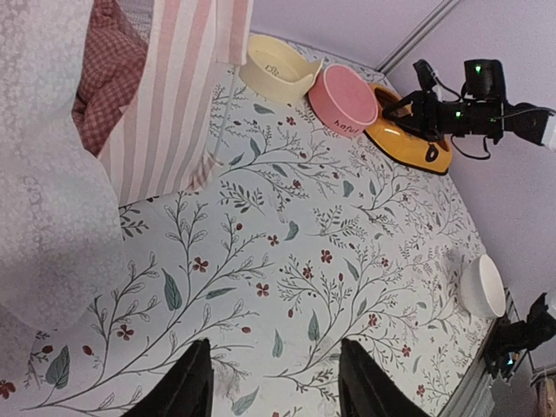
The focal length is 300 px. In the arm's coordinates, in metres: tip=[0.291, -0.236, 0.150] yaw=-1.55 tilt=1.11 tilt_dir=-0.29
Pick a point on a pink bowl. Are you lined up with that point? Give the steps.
Pink bowl: at (342, 100)
Going straight down, the gripper lands at: (178, 360)
Offset right in the image ≈ 0.179 m
Offset up in the image ≈ 0.366 m
Image right, in the arm's axes = (cos(yaw), sin(yaw)) = (cos(-1.55), sin(-1.55)) = (0.021, -1.000)
Image up, in the arm's axes = (-sin(yaw), cos(yaw)) = (1.000, 0.021)
Move = offset right × image right + offset up × image up = 0.179 × (0.021, -1.000) + 0.366 × (1.000, 0.021) = (0.370, -0.171) m
Goal = tip + move = (0.291, -0.236) + (0.370, -0.171) = (0.661, -0.407) m
Distance to move = √(0.370² + (-0.171)²) = 0.408 m
Lined up (within 0.02 m)? 0.408 ≥ 0.02, so no
